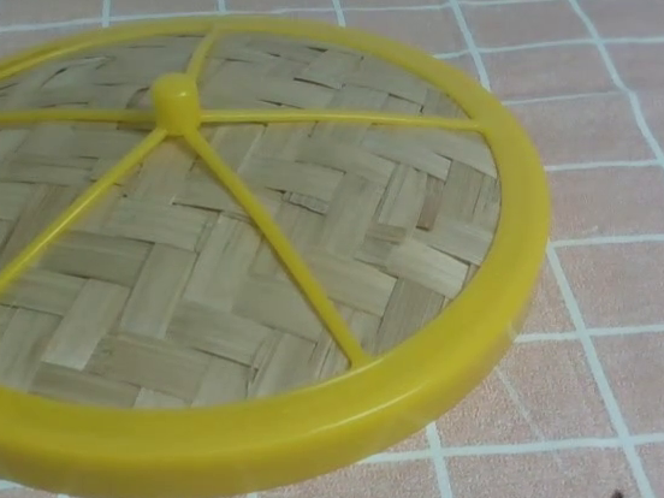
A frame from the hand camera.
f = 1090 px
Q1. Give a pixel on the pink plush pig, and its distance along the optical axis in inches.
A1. I can't see the pink plush pig here.

Q2. Estimate the real-world distance between the point at <199, 362> and the point at <167, 342>. Answer in a sentence.
A2. The distance of the point at <199, 362> from the point at <167, 342> is about 0.4 in.

Q3. How far is the point at <250, 178> away from the point at <155, 464>? Answer in a sentence.
A3. The distance from the point at <250, 178> to the point at <155, 464> is 4.1 in.

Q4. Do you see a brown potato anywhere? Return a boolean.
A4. false

Q5. From this vantage point, how far off is the lid near <178, 238>? Answer in a sentence.
A5. Relative to the camera, the lid near <178, 238> sits at a depth of 12.4 in.

